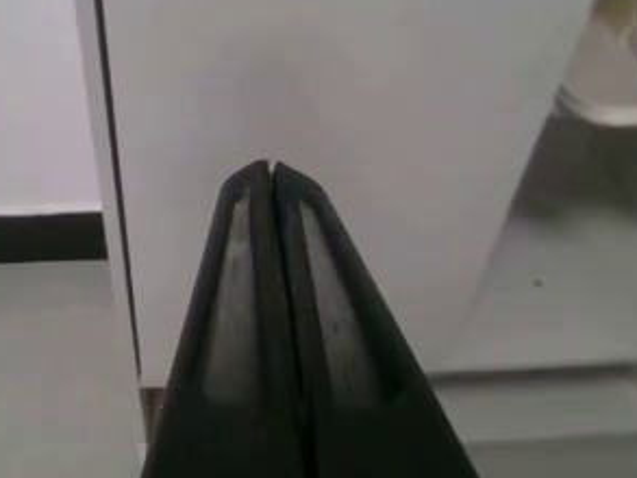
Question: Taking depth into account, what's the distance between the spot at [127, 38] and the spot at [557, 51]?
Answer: 21.5cm.

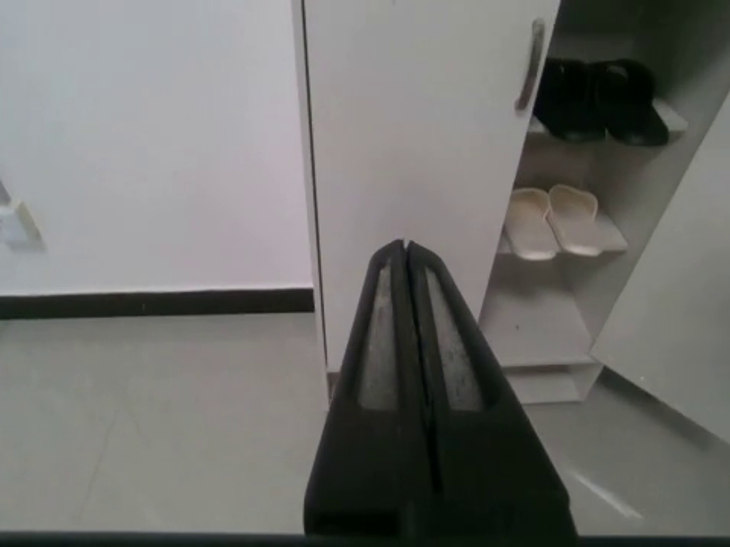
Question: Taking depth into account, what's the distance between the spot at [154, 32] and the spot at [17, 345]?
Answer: 74.3cm.

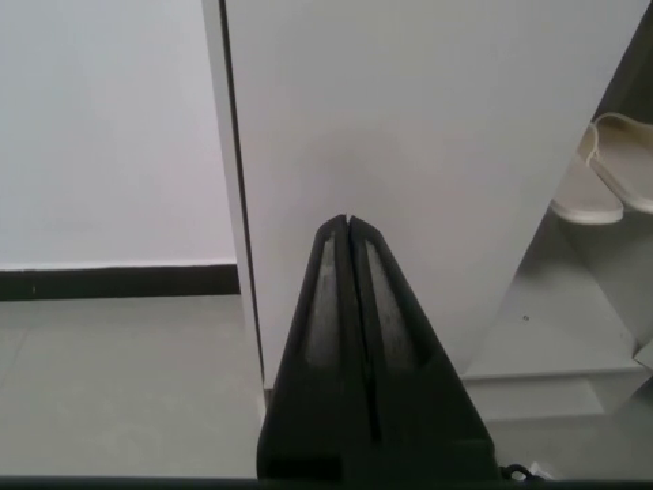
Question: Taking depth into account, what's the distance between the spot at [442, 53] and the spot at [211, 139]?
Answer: 39.3cm.

